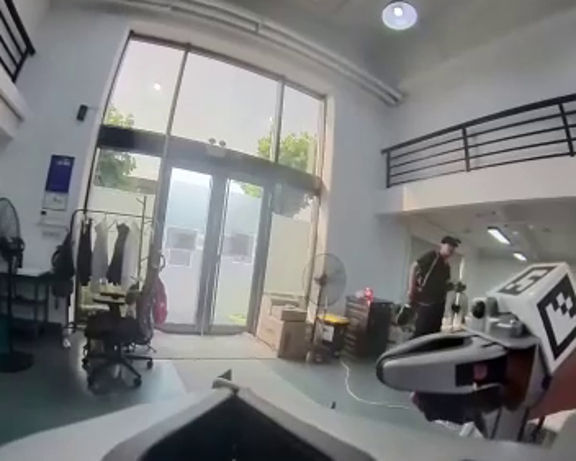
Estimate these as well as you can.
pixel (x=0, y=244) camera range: 114.7 cm.
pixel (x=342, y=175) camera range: 417.4 cm.
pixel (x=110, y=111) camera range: 268.9 cm.
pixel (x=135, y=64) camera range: 290.6 cm.
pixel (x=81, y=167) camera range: 227.1 cm.
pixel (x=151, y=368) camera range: 179.3 cm.
